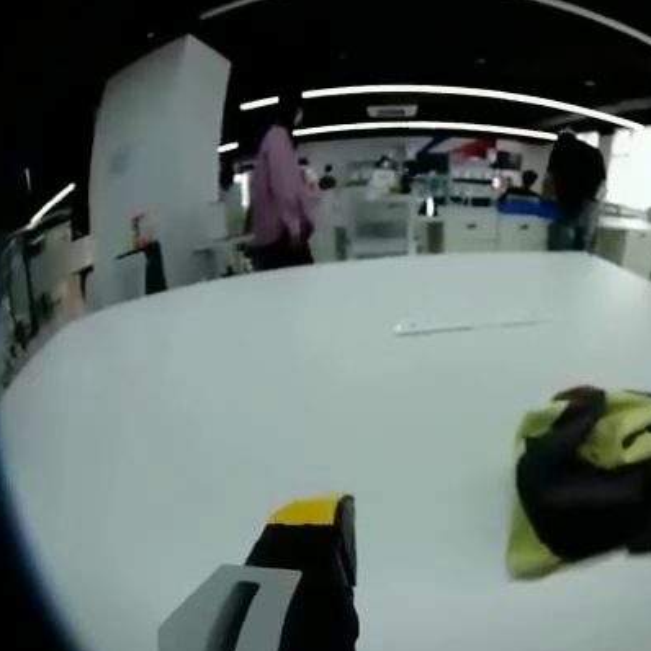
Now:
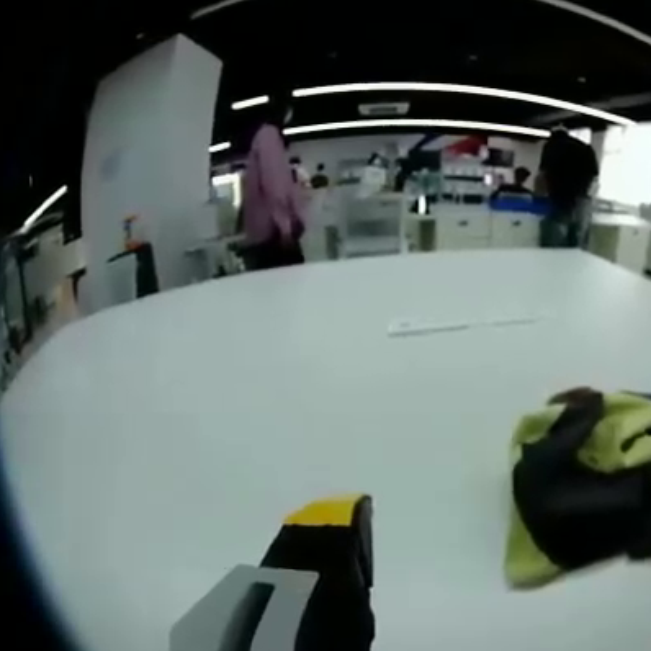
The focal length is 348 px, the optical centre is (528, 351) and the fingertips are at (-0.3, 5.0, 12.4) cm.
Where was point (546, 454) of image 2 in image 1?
[549, 449]
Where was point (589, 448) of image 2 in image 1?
[591, 445]
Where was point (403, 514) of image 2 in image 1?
[402, 509]
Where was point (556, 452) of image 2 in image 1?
[559, 447]
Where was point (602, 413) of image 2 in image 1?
[604, 410]
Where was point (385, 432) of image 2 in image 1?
[390, 428]
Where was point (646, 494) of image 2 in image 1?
[647, 490]
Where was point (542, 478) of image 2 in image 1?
[544, 472]
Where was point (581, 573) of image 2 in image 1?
[582, 565]
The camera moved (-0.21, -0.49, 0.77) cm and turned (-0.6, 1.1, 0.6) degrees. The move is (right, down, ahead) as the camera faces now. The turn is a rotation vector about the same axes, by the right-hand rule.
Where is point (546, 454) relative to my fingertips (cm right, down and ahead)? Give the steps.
Same point in image 1: (549, 449)
Lens distortion: small
Without the rotation = (549, 449) rotated by (0.6, -1.1, -0.6) degrees = (543, 445)
Disparity in y = 445 - 454 = -9 px, too small to triangulate
Depth by eye ~ 23.8 cm
Right of the camera ~ 1.3 cm
Down from the camera ~ 7.2 cm
Offset = (right, down, depth) - fingertips = (1.3, 7.2, 23.8) - (-0.3, 5.0, 12.4) = (1.6, 2.2, 11.4) cm
Is that point where the fingertips would close? no
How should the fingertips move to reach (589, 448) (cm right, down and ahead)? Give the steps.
Same point in image 1: (591, 445)
Lens distortion: small
Without the rotation = (591, 445) rotated by (0.6, -1.1, -0.6) degrees = (585, 440)
Disparity in y = 440 - 448 = -8 px, too small to triangulate
Depth by eye ~ 27.0 cm
Right of the camera ~ 5.0 cm
Down from the camera ~ 7.8 cm
Offset = (right, down, depth) - fingertips = (5.0, 7.8, 27.0) - (-0.3, 5.0, 12.4) = (5.3, 2.8, 14.6) cm
Is that point where the fingertips would close? no
